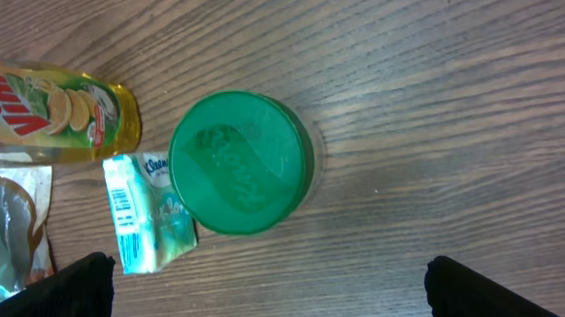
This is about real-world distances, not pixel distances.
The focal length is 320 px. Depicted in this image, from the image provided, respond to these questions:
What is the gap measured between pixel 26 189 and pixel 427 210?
30.8cm

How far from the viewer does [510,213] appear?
0.618ft

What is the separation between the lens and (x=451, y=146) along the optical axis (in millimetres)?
194

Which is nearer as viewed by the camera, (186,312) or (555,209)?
(555,209)

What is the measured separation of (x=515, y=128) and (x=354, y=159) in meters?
0.095

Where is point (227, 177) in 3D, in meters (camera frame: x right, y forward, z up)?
(-0.025, 0.141, -0.009)

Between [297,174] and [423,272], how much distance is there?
0.126 meters

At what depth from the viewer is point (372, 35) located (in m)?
0.202

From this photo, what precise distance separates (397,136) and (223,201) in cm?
12.1

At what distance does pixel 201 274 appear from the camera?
0.239 meters

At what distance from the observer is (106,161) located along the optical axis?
0.630ft

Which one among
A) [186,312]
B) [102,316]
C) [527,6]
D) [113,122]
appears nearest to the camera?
[102,316]

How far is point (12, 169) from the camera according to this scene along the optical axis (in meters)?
0.251

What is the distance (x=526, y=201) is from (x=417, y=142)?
0.228ft

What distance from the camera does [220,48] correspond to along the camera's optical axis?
0.743ft

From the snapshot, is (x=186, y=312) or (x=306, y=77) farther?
(x=186, y=312)

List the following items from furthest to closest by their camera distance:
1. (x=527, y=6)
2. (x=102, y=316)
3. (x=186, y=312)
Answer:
(x=186, y=312) → (x=527, y=6) → (x=102, y=316)

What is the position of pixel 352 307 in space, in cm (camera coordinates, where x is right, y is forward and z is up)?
(4.7, 21.3, -10.1)

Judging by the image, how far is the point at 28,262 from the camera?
249 mm

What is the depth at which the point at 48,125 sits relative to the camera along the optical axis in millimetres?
172

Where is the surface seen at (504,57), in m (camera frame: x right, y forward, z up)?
(0.131, 0.185, 0.060)

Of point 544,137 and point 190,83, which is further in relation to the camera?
point 190,83

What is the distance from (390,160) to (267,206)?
10.2 centimetres
